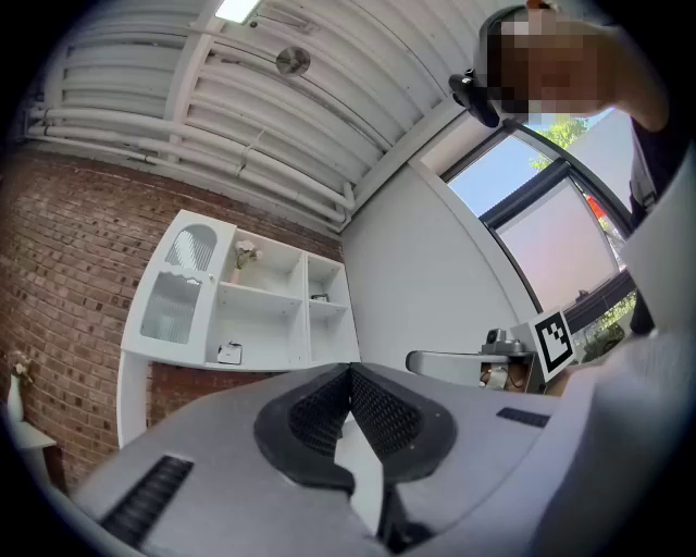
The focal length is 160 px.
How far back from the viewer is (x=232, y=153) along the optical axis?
3.083 feet

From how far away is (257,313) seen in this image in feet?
2.78

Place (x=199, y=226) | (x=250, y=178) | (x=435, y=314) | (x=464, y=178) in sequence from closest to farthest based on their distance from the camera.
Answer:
(x=199, y=226) < (x=435, y=314) < (x=250, y=178) < (x=464, y=178)

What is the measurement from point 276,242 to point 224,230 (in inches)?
11.40

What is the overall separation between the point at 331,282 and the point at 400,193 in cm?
102.7

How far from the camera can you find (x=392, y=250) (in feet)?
4.24

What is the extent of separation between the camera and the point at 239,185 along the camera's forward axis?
3.670 ft

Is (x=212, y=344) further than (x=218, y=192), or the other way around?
(x=218, y=192)

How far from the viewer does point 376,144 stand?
136.7 centimetres

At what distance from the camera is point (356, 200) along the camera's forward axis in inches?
64.54

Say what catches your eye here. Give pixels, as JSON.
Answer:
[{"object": "glass-fronted door", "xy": [178, 285]}]

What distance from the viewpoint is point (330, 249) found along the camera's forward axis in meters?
1.73

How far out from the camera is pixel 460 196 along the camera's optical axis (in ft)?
4.18

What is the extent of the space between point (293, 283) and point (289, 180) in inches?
36.53

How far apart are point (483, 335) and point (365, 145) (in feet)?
6.01

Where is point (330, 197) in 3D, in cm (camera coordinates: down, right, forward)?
(-70.4, -16.7, 134.3)

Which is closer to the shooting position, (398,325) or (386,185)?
(398,325)

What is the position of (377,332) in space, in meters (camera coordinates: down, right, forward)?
(0.409, 0.215, 1.185)
